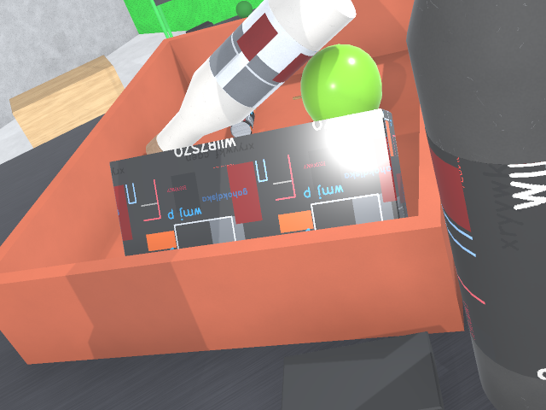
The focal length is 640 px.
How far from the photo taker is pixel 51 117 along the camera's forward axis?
115.56 inches

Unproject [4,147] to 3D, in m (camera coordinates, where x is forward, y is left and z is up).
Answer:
(3.478, 1.458, 0.313)

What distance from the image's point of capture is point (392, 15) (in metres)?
0.648

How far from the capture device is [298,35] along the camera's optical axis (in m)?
0.500

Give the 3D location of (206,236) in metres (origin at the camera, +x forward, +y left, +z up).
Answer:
(0.410, 0.042, -0.020)

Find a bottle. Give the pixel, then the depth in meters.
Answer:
(252,66), 0.521 meters

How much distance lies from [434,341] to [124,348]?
19.9 cm

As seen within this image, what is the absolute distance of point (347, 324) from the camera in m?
0.367

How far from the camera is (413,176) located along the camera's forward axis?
1.579ft

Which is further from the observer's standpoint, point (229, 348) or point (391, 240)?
point (229, 348)

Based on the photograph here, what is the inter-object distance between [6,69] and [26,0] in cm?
43.4

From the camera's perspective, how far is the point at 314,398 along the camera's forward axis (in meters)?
0.323

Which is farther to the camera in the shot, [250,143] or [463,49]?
[250,143]

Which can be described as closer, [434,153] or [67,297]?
[434,153]

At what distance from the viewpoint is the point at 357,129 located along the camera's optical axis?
1.225 feet

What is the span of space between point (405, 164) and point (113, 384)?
0.876 ft

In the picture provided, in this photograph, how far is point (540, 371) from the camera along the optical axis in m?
0.266

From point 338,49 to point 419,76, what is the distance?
1.065 ft
